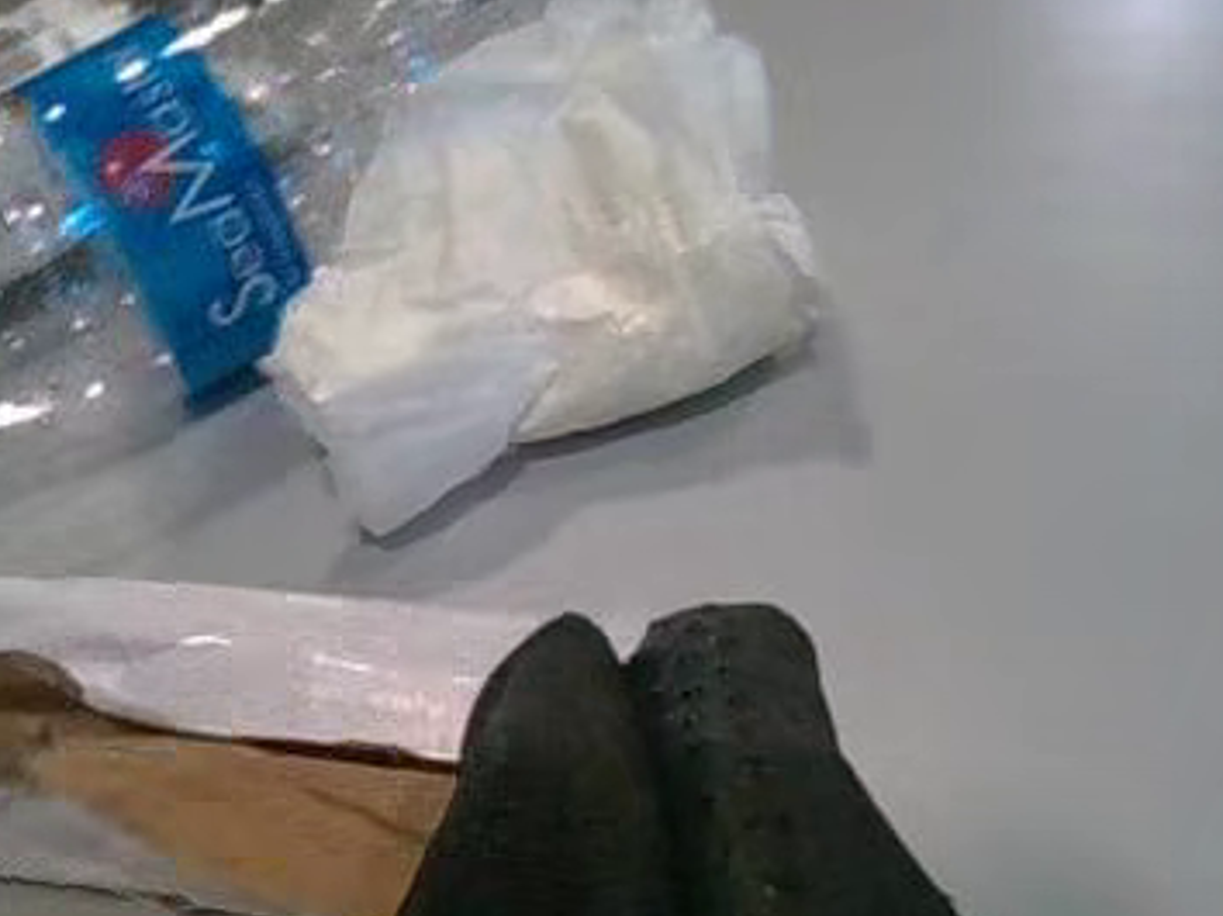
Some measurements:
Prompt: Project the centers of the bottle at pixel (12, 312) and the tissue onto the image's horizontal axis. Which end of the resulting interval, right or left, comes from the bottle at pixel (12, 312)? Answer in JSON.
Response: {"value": "left"}

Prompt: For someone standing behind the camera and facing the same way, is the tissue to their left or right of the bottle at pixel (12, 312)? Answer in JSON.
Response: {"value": "right"}

